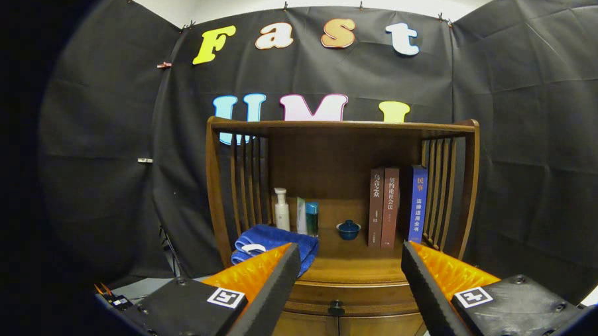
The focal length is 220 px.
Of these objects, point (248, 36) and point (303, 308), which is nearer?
point (303, 308)

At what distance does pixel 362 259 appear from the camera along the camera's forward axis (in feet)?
1.66

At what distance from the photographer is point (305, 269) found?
462 millimetres

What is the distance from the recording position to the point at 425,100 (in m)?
0.93

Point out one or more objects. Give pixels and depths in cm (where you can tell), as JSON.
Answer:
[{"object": "small brown wooden cabinet", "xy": [342, 303], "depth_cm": 41.3}, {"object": "countertop", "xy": [349, 263], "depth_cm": 49.4}, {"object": "curved wooden cabinet", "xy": [342, 223]}]

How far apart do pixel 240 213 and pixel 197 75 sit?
109.2 centimetres

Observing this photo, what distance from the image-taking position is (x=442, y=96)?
0.91 metres

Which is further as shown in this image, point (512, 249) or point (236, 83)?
point (236, 83)

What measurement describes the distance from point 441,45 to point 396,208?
3.901 ft

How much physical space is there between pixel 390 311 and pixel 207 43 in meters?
1.77

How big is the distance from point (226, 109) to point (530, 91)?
1.49 meters

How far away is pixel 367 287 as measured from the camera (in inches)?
15.35

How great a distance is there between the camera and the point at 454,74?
0.88 metres

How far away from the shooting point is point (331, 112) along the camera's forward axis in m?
1.03

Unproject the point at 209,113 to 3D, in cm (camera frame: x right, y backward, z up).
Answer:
(-53.5, -115.5, 34.3)

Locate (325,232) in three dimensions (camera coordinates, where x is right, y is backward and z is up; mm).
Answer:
(82, -711, -255)

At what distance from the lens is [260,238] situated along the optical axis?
1.721ft
